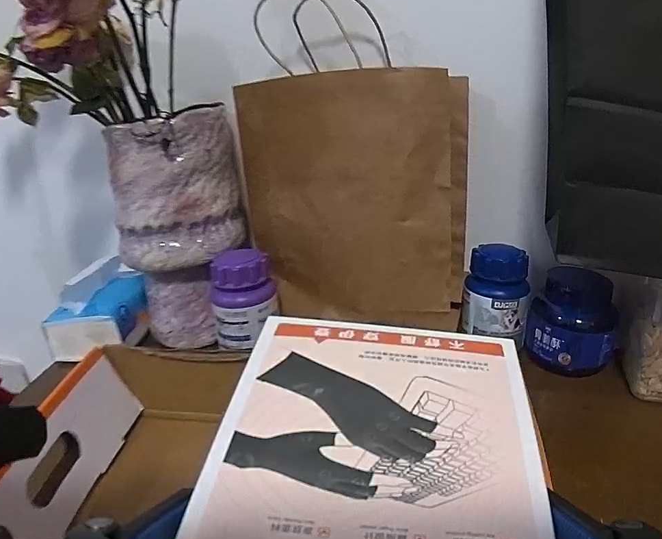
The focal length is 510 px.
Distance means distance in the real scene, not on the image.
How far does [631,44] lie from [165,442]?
470mm

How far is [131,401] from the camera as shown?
0.40m

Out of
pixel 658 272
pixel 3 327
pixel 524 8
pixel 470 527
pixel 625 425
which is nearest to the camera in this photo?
pixel 470 527

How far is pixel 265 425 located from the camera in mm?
132

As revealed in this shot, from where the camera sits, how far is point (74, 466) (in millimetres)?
319

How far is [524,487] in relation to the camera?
0.11 metres

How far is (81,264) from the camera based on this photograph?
0.69 metres

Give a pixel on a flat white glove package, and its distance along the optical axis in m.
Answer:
[378,428], 0.131 m

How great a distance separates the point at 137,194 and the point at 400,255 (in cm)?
24.9

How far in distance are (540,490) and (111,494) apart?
32.5 centimetres

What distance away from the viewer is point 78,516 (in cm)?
30.3

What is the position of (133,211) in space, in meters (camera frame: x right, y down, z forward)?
(-0.186, -0.060, 0.457)

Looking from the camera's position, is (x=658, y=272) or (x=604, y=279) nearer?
(x=658, y=272)

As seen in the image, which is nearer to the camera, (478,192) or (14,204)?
(478,192)

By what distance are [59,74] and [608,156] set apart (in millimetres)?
507

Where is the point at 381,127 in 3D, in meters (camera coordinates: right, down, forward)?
(0.041, -0.121, 0.418)

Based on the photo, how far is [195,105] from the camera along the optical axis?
484 mm

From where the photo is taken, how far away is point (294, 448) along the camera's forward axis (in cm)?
12.4
